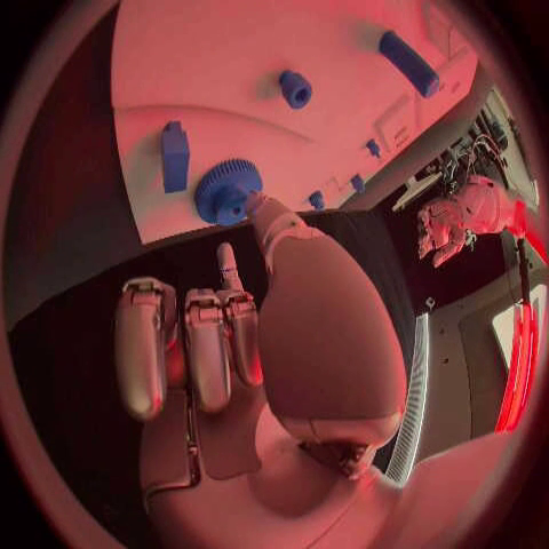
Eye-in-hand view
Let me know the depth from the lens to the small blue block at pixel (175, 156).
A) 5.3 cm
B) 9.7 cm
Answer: A
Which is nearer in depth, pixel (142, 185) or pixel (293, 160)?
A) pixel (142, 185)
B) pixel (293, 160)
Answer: A
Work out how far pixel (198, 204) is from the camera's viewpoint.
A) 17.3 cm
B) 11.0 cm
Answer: B
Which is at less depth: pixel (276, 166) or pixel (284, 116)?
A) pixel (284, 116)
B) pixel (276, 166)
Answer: A
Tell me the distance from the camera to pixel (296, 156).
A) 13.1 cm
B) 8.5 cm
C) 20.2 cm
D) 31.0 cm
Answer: A
